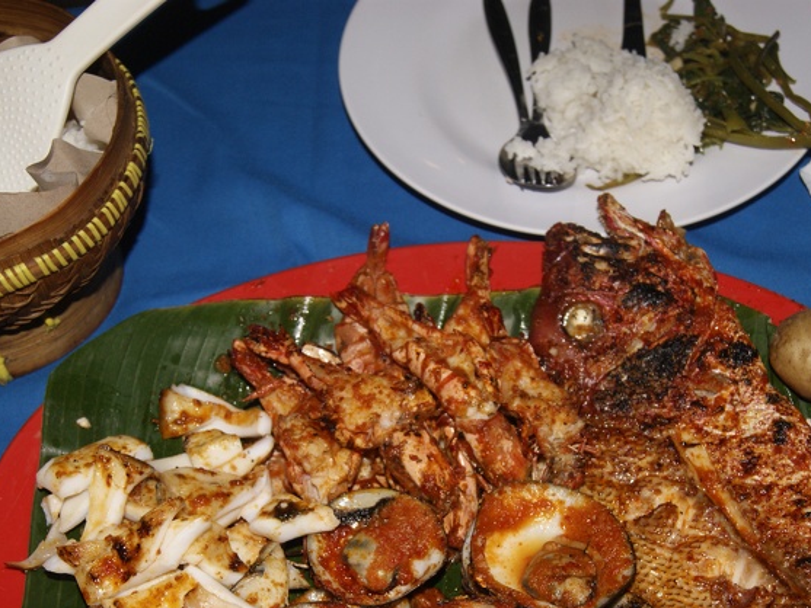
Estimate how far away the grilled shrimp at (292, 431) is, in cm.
59.1
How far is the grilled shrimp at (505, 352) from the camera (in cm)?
60.2
